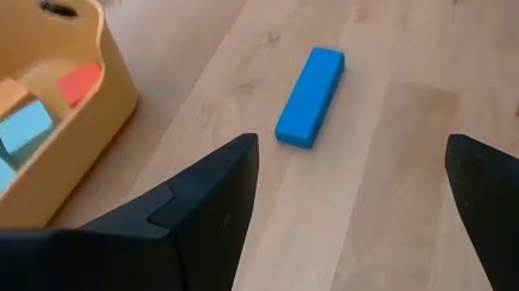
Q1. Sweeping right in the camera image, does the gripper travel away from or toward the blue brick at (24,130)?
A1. away from

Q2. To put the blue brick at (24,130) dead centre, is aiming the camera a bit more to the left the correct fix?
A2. yes

